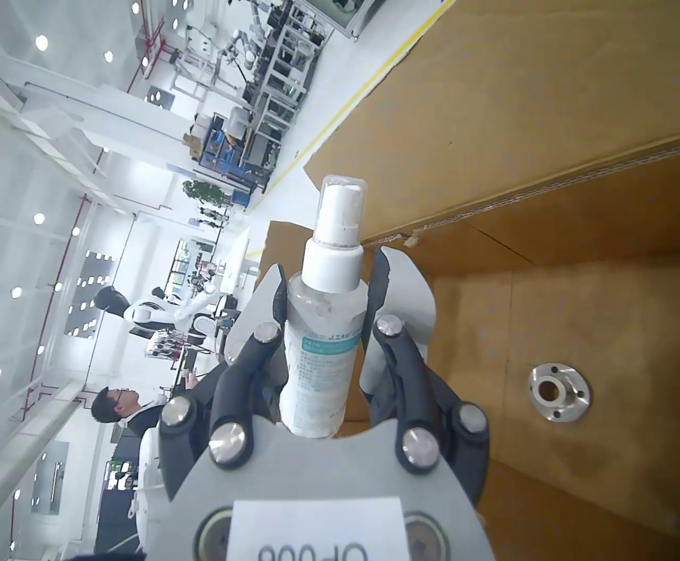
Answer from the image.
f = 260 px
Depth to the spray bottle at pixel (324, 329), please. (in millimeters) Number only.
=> 111
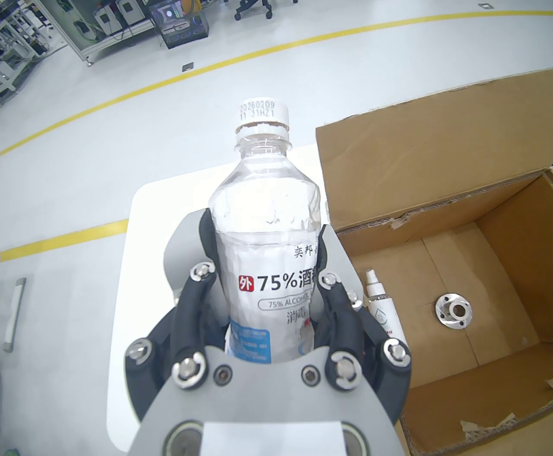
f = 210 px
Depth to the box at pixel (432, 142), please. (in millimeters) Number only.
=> 215
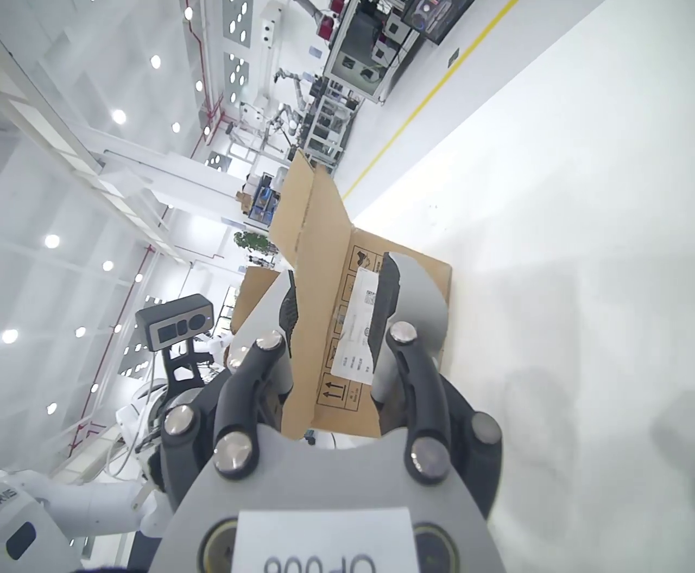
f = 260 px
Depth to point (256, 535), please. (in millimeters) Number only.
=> 45
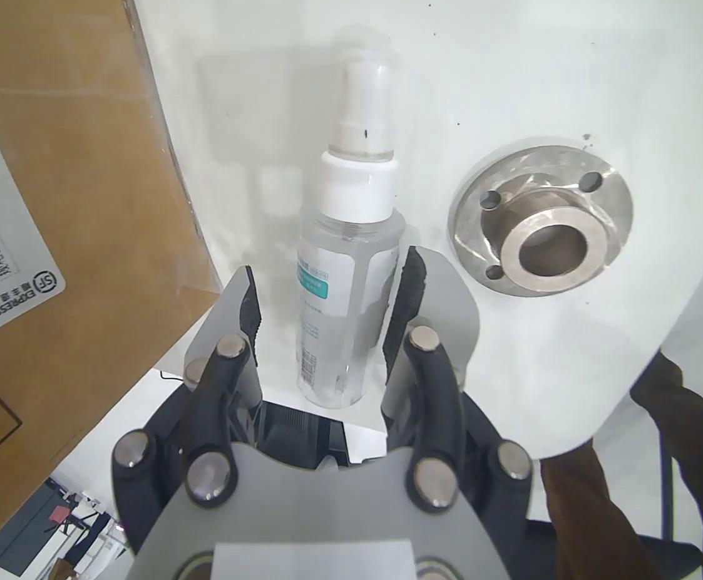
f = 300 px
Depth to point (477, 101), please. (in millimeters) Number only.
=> 95
